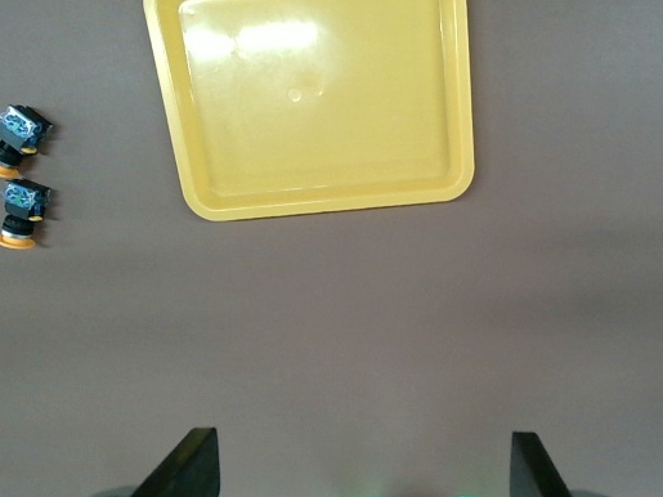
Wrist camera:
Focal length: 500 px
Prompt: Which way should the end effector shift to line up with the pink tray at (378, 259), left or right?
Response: not in the image

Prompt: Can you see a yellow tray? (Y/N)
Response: Y

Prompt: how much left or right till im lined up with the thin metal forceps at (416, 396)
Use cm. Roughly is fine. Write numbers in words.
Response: thin metal forceps not visible

